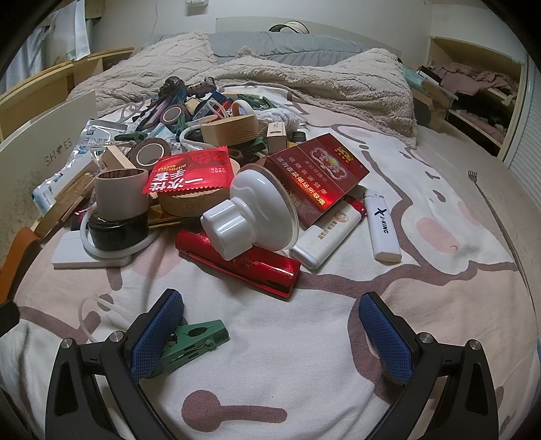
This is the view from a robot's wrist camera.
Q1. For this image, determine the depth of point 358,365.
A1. 79 mm.

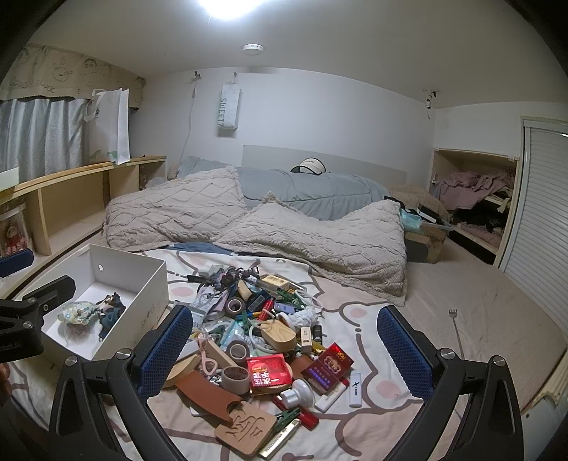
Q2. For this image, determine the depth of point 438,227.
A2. 784 mm.

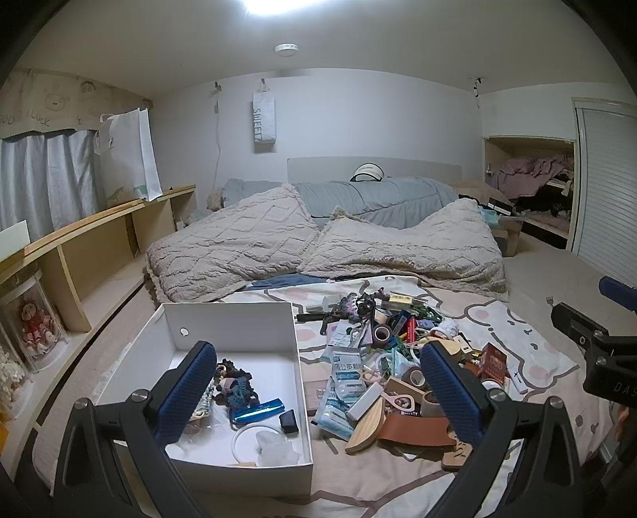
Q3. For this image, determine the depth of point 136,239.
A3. 1001 mm.

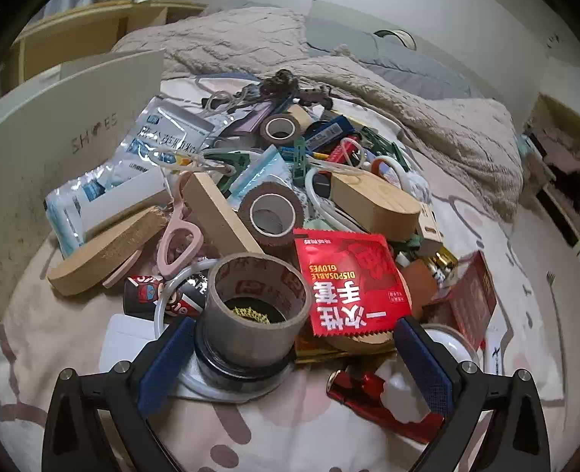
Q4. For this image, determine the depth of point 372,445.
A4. 81 mm.

